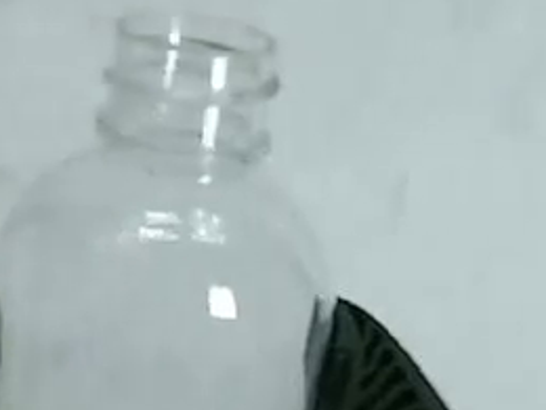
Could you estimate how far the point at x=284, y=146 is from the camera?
Depth: 24.4cm.
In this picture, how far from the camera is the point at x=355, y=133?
Approximately 24.8cm.
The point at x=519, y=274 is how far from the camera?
The point at x=519, y=274 sits about 27.2cm away.
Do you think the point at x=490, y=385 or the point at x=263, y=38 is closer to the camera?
The point at x=263, y=38, I think.
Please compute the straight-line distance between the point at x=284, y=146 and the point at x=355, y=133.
It's about 1.9cm.
